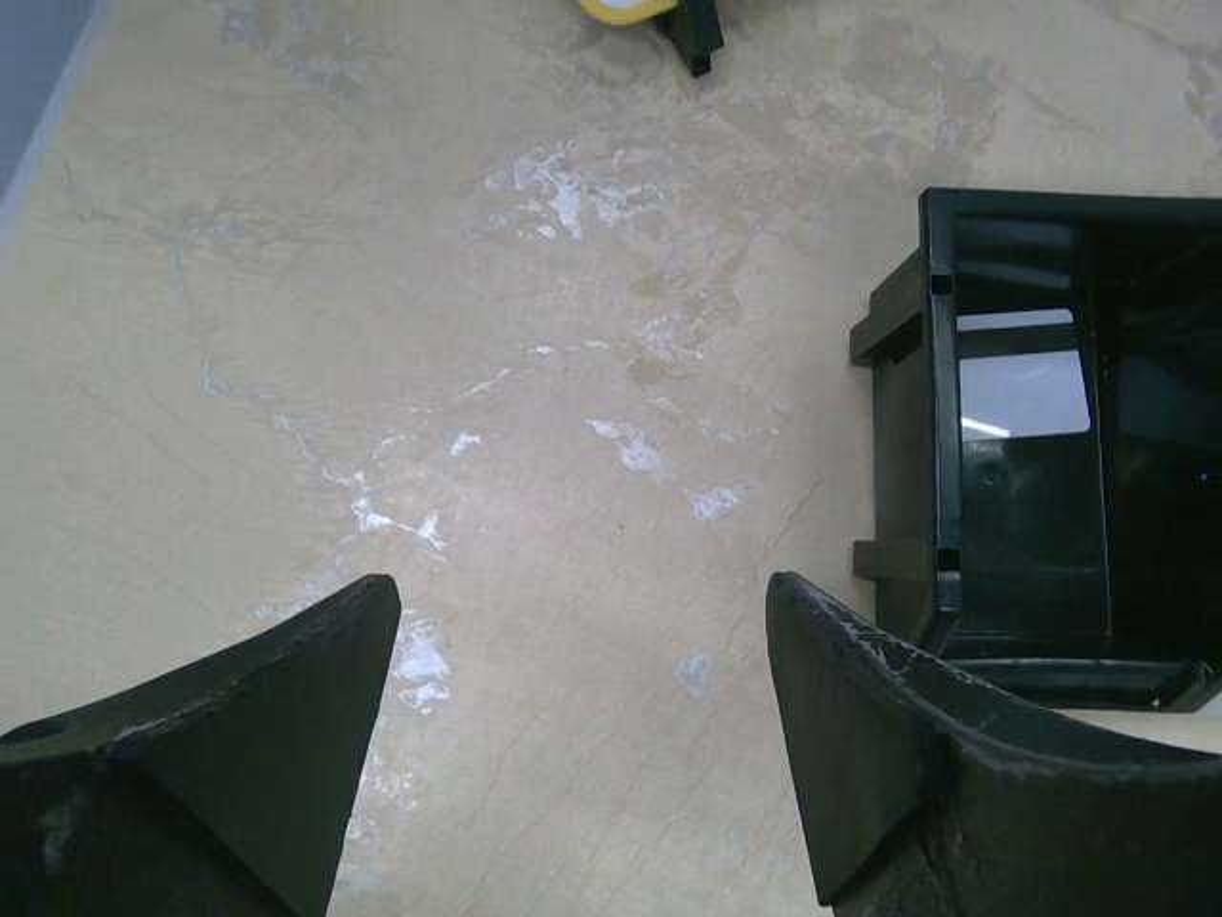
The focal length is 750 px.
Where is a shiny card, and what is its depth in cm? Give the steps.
Location: (1022, 400)
Endpoints: (1020, 353), (1026, 435)
Size in the image = sqrt((1026 - 1020)**2 + (435 - 353)**2) = 82 px
True size ~ 3.5 cm
Distance from the camera = focal length * true size / size in the image = 750 * 3.5 / 82 = 32.0 cm
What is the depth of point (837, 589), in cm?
30.7
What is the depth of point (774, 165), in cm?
32.9
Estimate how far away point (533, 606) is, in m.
0.30
